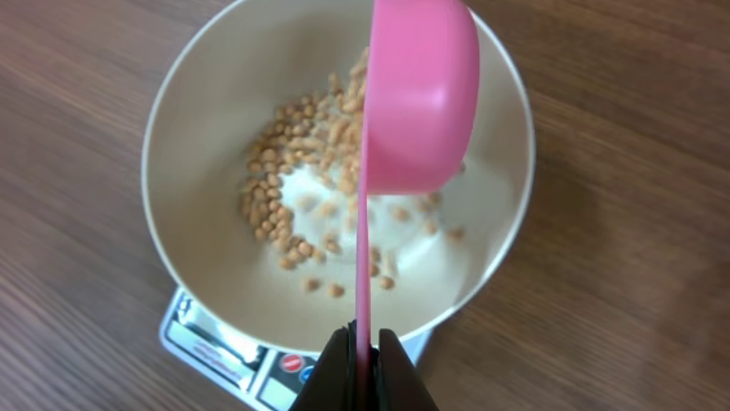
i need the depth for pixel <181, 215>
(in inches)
About 7.8 in.
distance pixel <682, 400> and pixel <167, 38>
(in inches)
About 16.2 in, straight-line.
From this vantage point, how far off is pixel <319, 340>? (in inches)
Approximately 6.7 in.
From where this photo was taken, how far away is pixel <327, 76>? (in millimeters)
Roughly 235 mm.
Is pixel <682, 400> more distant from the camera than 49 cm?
No
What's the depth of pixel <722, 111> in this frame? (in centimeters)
The depth is 24.3 cm.
